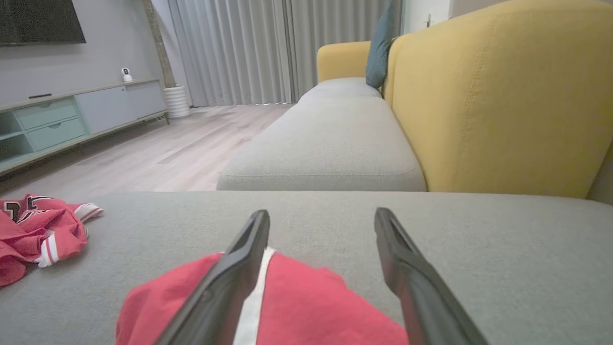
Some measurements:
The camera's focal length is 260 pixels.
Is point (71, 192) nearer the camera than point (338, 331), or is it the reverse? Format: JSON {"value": "point (338, 331)"}
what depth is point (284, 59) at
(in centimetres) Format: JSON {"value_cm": 367}
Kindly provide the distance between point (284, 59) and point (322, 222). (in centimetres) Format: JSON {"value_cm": 367}
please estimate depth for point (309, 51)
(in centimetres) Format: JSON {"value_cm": 362}
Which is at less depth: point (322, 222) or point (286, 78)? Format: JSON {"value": "point (322, 222)"}
